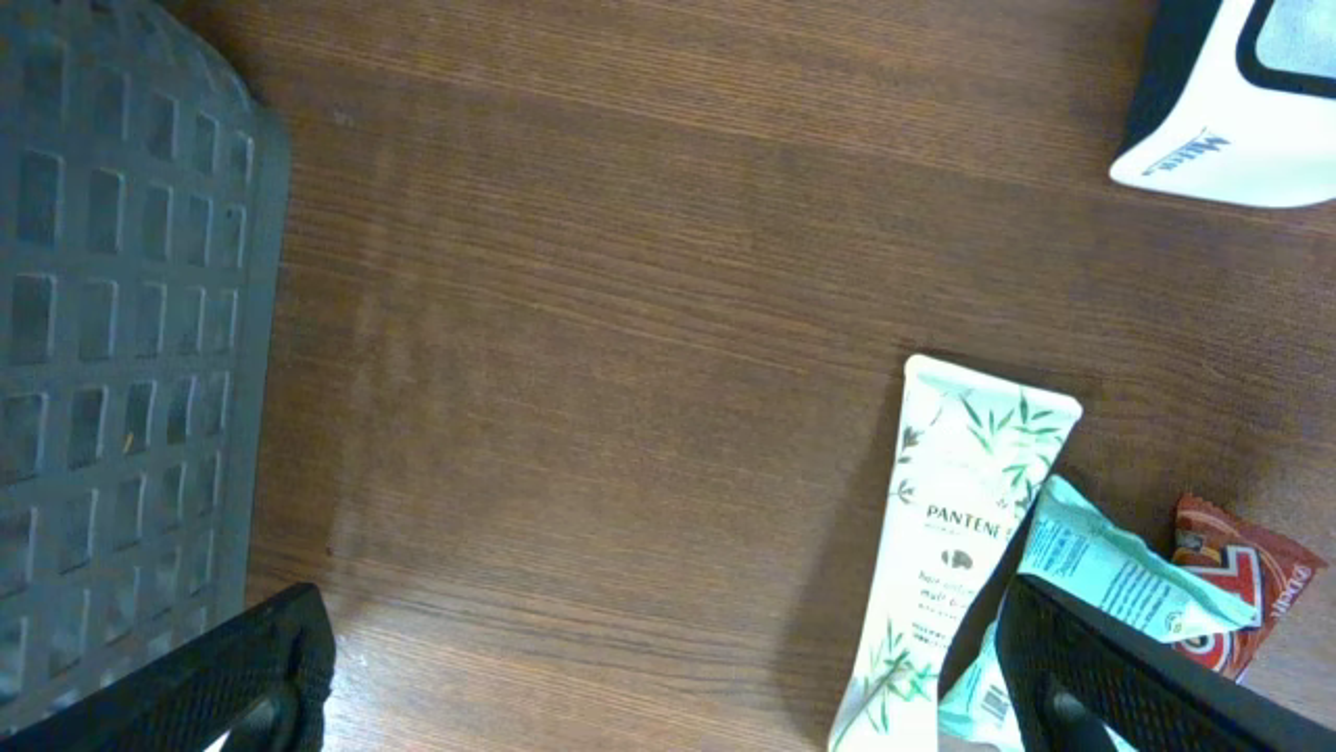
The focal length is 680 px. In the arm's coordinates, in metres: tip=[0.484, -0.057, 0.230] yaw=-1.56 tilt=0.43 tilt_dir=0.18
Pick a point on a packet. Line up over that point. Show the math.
Packet: pixel (1236, 554)
Going straight down, the gripper lands at: (707, 433)
Gap right in the image ≈ 0.232 m
Gap up in the image ≈ -0.047 m
Image right, in the arm's axes = (cos(yaw), sin(yaw)) = (cos(-1.56), sin(-1.56)) = (0.011, -1.000)
Image up, in the arm's axes = (-sin(yaw), cos(yaw)) = (1.000, 0.011)
Move = gap right · image right + gap up · image up = 0.232 · (0.011, -1.000) + (-0.047) · (1.000, 0.011) = (-0.044, -0.233) m
New position = tip + move = (0.484, -0.057) + (-0.044, -0.233) = (0.440, -0.290) m
Distance to move = √((-0.044)² + (-0.233)²) = 0.237 m
Lined up before moving (within 0.02 m)? 0.237 ≥ 0.02, so no
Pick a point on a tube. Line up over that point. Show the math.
Tube: pixel (986, 427)
Going straight down, the gripper lands at: (707, 433)
Gap right in the image ≈ 0.123 m
Gap up in the image ≈ 0.008 m
Image right, in the arm's axes = (cos(yaw), sin(yaw)) = (cos(-1.56), sin(-1.56)) = (0.011, -1.000)
Image up, in the arm's axes = (-sin(yaw), cos(yaw)) = (1.000, 0.011)
Move = gap right · image right + gap up · image up = 0.123 · (0.011, -1.000) + 0.008 · (1.000, 0.011) = (0.009, -0.123) m
New position = tip + move = (0.484, -0.057) + (0.009, -0.123) = (0.493, -0.180) m
Distance to move = √(0.009² + (-0.123)²) = 0.123 m
Lined up before moving (within 0.02 m)? 0.123 ≥ 0.02, so no
